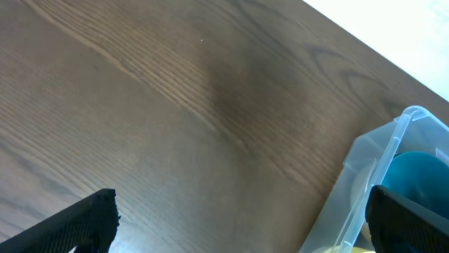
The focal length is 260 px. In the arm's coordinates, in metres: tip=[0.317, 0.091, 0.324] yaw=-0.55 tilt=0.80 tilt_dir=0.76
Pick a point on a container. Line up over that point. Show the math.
Container: at (416, 132)
Where the gripper would land: (181, 193)
Gap right in the picture ≈ 0.350 m
Gap up in the picture ≈ 0.091 m
Picture right, in the arm's axes = (cos(yaw), sin(yaw)) = (cos(-0.55), sin(-0.55)) = (0.853, -0.523)
Picture up, in the arm's axes = (-sin(yaw), cos(yaw)) = (0.523, 0.853)
Move = gap right × picture right + gap up × picture up = 0.350 × (0.853, -0.523) + 0.091 × (0.523, 0.853) = (0.346, -0.105) m
Goal = tip + move = (0.317, 0.091) + (0.346, -0.105) = (0.663, -0.014) m
Length of the move = √(0.346² + (-0.105)²) = 0.362 m
Already lined up (within 0.02 m)? 0.362 ≥ 0.02, so no
